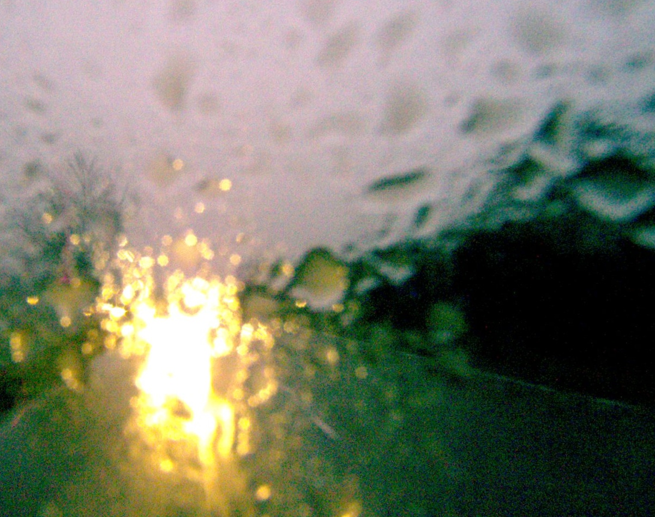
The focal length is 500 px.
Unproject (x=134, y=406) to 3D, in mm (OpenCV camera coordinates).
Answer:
(-2949, 2268, 7015)

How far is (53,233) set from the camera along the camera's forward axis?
1029 inches

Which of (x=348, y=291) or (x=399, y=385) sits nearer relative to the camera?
(x=399, y=385)

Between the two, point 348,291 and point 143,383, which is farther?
point 348,291

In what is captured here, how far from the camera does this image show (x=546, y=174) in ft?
61.6

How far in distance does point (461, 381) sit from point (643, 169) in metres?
9.20

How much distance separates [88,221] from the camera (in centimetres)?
2949

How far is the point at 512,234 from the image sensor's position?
18.2 metres

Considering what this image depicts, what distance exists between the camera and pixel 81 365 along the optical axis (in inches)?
447

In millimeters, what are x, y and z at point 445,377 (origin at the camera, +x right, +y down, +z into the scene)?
(2073, 2319, 10442)

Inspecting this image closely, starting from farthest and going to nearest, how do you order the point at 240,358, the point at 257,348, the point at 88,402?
the point at 257,348 > the point at 240,358 > the point at 88,402

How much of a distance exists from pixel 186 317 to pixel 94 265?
575 inches

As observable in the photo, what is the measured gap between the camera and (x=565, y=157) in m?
17.7

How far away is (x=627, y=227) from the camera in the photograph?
16157 mm

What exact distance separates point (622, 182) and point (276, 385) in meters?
11.7

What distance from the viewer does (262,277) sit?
244ft

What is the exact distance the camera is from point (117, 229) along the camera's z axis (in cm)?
3147

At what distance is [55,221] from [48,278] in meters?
3.65

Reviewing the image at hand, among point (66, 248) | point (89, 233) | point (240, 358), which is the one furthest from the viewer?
point (89, 233)

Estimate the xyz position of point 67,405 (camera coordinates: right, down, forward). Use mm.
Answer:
(-4078, 2306, 6919)

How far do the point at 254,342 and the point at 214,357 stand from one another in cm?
444

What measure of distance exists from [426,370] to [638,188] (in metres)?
7.40
